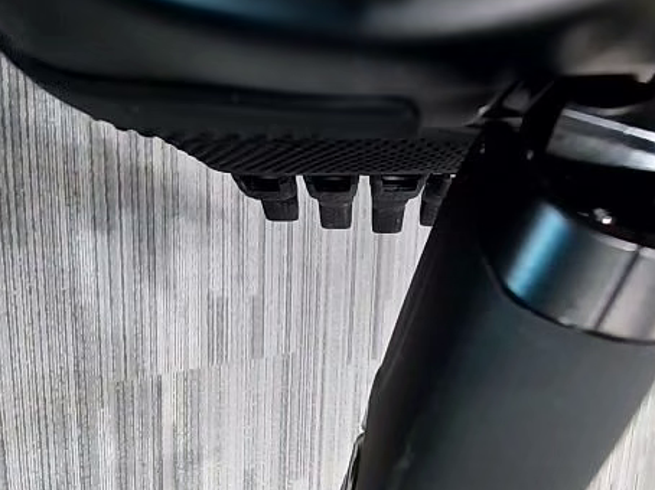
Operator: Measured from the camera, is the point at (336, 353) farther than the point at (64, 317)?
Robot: Yes
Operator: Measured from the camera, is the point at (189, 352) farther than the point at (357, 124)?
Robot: Yes
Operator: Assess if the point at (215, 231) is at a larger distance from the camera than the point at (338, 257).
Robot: No
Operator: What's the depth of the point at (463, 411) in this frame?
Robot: 6.2cm
